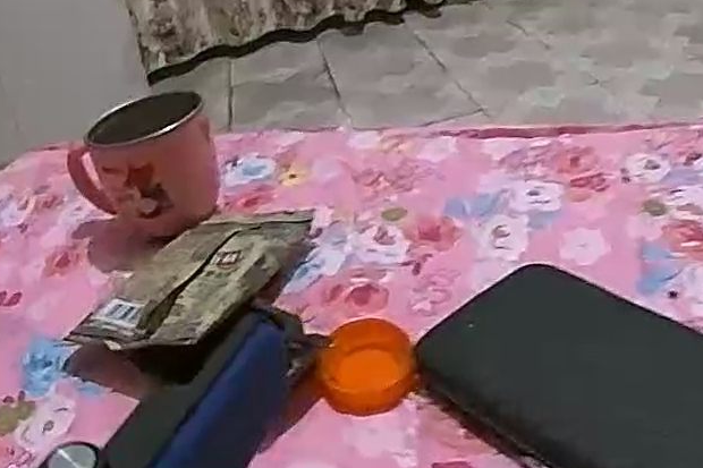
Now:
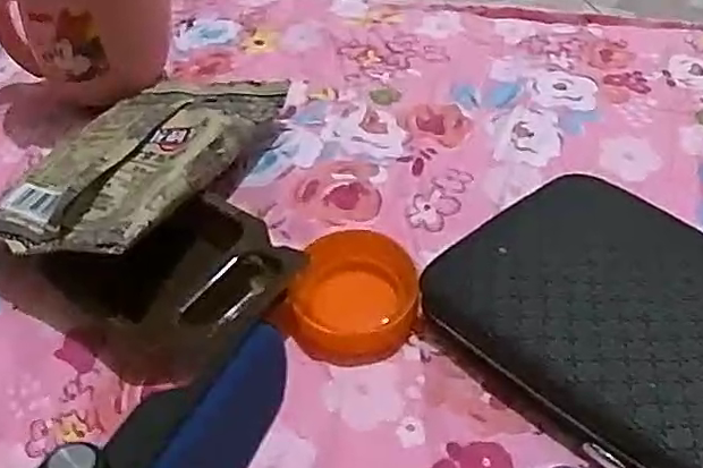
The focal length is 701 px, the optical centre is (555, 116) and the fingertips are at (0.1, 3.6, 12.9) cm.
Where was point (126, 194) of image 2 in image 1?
[195, 302]
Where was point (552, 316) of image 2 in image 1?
[507, 370]
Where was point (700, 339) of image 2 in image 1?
[619, 380]
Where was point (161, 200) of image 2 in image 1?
[222, 305]
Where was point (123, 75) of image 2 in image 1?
[183, 211]
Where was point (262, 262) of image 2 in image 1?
[299, 346]
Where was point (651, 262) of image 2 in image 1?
[586, 326]
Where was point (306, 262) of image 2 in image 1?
[330, 343]
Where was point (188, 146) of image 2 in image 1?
[239, 265]
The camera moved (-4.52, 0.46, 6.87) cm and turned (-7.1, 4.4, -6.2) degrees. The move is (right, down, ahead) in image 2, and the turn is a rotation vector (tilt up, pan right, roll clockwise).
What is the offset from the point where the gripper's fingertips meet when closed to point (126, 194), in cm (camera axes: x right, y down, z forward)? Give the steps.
Match in image 1: (195, 302)
Lens distortion: too large to triangulate
Estimated depth: about 19.9 cm
Right of the camera: about -14.2 cm
Down from the camera: about 2.6 cm
From the fingertips = (right, down, depth) - fingertips = (-14.2, 2.6, 19.9) - (0.1, 3.6, 12.9) = (-14.3, -1.0, 7.0) cm
Would the fingertips close on that exact spot? no
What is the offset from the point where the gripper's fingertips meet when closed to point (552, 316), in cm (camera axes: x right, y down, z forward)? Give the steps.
Match in image 1: (507, 370)
Lens distortion: small
Corrected for the turn = (507, 370) rotated by (7.1, -4.4, 6.2) degrees = (433, 268)
Disparity in x = 433 - 552 = -119 px
Pixels from centre = 433 - 555 = -122 px
Depth = (focal length * move right - pixels from centre * move ahead) / disparity = (701 * (-4.52) - (-122) * 6.87) / (-119) = (-3168.52 - (-838.14)) / (-119) = -2330.38 / (-119) = 19.6 cm
Right of the camera: about -0.1 cm
Down from the camera: about 5.8 cm
From the fingertips = (right, down, depth) - fingertips = (-0.1, 5.8, 19.6) - (0.1, 3.6, 12.9) = (-0.2, 2.2, 6.7) cm
Would the fingertips close on that exact spot? no
